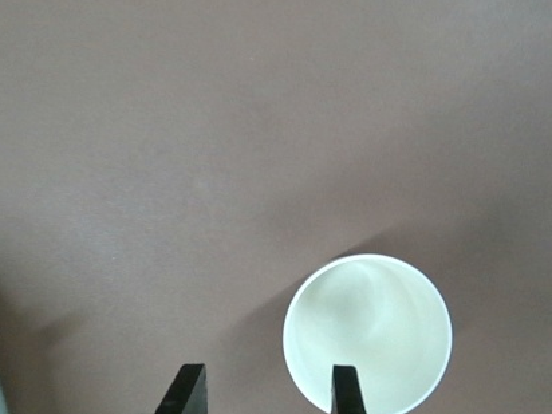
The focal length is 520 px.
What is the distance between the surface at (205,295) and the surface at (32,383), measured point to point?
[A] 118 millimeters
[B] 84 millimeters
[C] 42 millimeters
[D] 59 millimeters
[A] 118 millimeters
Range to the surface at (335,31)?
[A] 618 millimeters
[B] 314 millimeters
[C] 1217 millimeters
[B] 314 millimeters
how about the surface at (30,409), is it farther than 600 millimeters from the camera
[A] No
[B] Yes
[A] No
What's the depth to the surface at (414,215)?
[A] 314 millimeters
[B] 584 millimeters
[A] 314 millimeters
